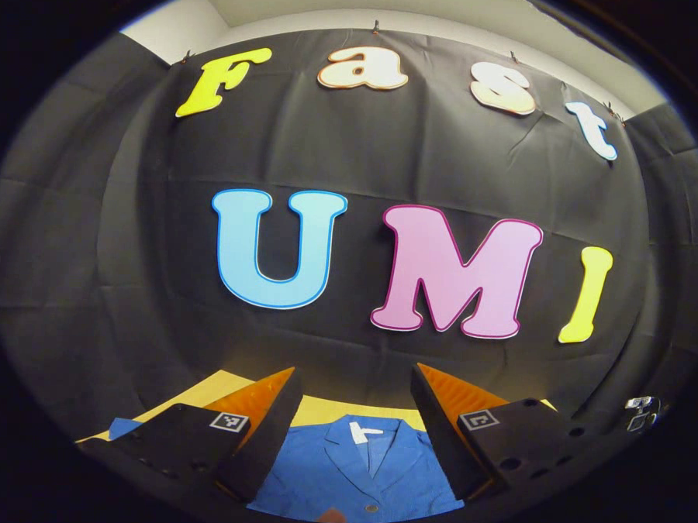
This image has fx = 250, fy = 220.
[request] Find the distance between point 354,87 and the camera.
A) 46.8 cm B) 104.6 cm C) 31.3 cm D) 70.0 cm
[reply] A)
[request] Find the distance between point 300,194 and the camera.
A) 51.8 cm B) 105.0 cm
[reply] A)
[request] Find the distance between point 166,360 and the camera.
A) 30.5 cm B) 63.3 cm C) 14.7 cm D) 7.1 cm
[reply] B)
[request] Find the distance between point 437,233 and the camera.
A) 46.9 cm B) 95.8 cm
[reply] A)
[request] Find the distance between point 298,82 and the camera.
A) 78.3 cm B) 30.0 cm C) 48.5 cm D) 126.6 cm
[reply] C)
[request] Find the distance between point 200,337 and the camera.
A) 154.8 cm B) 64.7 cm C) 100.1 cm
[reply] B)
